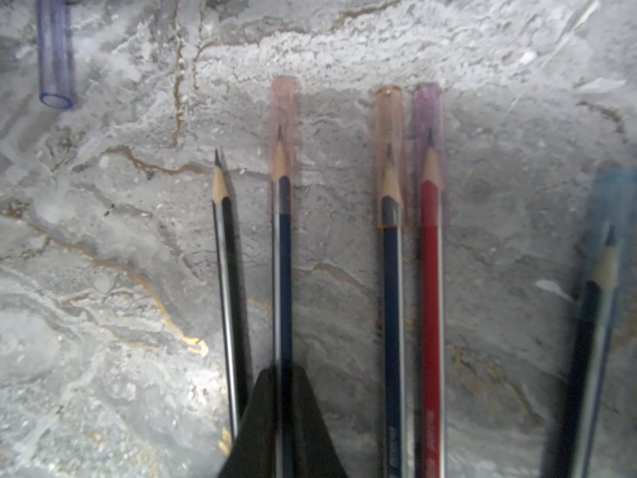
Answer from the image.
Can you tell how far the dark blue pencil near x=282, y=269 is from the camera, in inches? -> Looking through the camera, the dark blue pencil near x=282, y=269 is about 3.7 in away.
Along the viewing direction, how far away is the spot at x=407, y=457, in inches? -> Seen from the camera, the spot at x=407, y=457 lies at a depth of 3.7 in.
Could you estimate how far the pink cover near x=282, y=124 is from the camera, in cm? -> The pink cover near x=282, y=124 is at a depth of 10.0 cm.
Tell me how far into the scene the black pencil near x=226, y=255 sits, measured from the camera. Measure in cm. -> The black pencil near x=226, y=255 has a depth from the camera of 9.5 cm.
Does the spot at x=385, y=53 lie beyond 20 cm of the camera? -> no
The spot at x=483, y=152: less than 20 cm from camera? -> yes
